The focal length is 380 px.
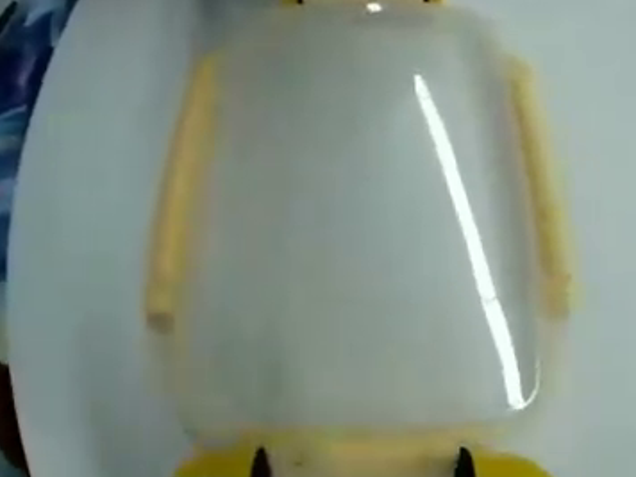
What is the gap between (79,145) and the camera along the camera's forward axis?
0.174 metres

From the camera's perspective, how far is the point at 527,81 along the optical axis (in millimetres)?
154

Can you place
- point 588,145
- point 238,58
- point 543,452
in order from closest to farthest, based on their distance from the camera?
point 543,452 → point 588,145 → point 238,58

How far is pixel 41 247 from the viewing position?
157 mm

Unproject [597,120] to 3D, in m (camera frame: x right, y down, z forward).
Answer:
(0.136, -0.065, 0.144)

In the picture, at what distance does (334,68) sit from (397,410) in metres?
0.148

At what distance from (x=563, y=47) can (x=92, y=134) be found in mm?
265

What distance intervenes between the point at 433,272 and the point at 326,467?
7.8 cm

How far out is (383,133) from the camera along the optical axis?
5.91 inches

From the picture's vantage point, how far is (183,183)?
154 millimetres

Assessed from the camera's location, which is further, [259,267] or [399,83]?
[399,83]

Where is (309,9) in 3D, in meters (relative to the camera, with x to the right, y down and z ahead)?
(-0.008, -0.129, 0.183)

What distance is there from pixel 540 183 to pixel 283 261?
10.9cm

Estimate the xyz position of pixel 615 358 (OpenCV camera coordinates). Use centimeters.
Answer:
(11.7, 4.4, 10.9)

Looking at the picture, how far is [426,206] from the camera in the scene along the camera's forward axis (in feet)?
0.452

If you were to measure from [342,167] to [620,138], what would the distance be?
5.60 inches

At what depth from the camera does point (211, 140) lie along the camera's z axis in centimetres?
15.9

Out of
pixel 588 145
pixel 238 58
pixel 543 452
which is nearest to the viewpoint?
pixel 543 452

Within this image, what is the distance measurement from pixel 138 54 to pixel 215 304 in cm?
16.6

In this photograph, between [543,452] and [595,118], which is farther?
[595,118]

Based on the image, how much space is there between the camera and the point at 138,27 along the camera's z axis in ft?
0.667

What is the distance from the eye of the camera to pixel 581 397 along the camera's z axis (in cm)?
10.6

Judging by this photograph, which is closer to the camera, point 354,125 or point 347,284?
point 347,284
